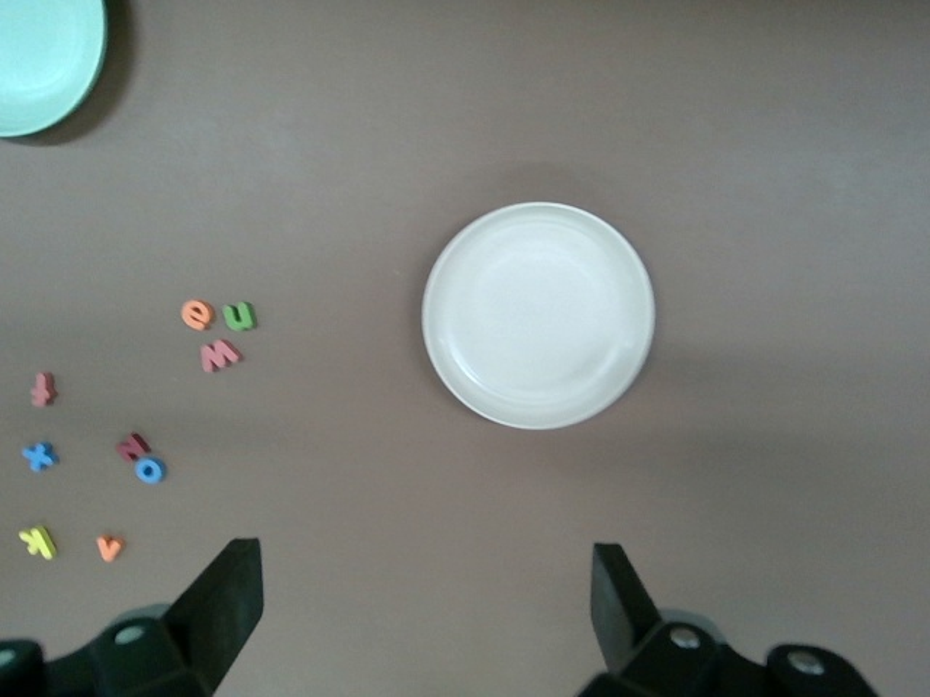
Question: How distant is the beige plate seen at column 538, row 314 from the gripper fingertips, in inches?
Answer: 14.3 in

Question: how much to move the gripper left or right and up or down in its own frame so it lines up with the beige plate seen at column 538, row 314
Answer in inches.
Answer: right 3.0 in, up 2.1 in

